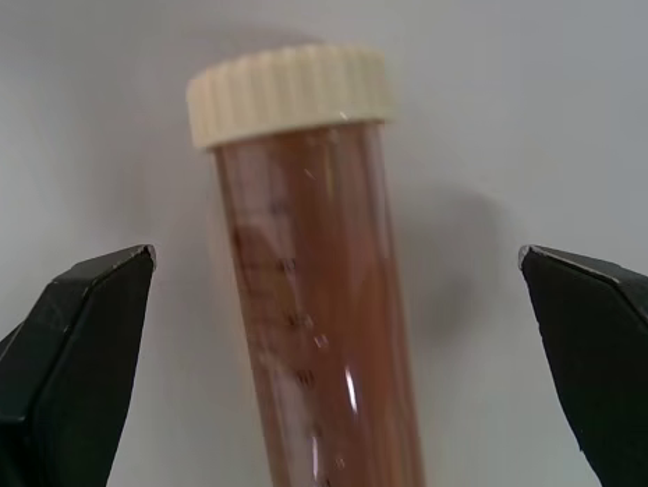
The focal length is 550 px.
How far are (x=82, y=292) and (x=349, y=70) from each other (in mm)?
55

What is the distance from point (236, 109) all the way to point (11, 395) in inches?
2.18

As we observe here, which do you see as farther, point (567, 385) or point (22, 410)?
point (567, 385)

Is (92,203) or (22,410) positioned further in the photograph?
(92,203)

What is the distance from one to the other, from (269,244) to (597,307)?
0.052 meters

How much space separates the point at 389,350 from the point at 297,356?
16 millimetres

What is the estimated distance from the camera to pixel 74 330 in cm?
6.7

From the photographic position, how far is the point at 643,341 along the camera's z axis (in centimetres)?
7.2

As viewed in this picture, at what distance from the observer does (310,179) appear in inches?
3.65

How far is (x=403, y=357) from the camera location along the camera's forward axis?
103 millimetres

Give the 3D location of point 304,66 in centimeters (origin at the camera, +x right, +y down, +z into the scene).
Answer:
(-0.3, -2.9, 8.9)

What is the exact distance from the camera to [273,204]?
0.309ft

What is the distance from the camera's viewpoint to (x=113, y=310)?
8.0cm

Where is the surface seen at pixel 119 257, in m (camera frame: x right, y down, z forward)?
(-0.033, 0.002, 0.087)

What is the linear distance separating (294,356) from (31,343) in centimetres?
4.3

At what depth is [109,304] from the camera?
0.255 feet

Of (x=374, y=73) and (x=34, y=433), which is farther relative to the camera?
(x=374, y=73)

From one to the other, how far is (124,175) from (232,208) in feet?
0.092

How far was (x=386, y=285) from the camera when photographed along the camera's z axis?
97mm

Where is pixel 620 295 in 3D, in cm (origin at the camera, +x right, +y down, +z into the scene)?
(4.1, 0.7, 7.7)

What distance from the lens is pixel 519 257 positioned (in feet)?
0.392
